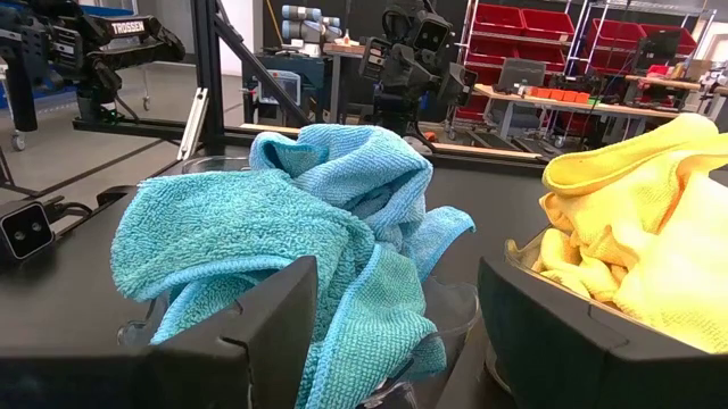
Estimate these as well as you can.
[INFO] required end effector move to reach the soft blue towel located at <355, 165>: left 0.7 in, up 0.1 in, forward 4.6 in
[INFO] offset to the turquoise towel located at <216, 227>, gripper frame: left 3.5 in, down 0.9 in, forward 3.3 in
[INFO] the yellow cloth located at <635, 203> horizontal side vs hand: right
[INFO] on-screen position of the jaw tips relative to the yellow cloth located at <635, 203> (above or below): below
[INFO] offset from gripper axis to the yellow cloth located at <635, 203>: right 7.3 in, down 1.4 in
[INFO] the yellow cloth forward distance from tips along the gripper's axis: 6.1 in
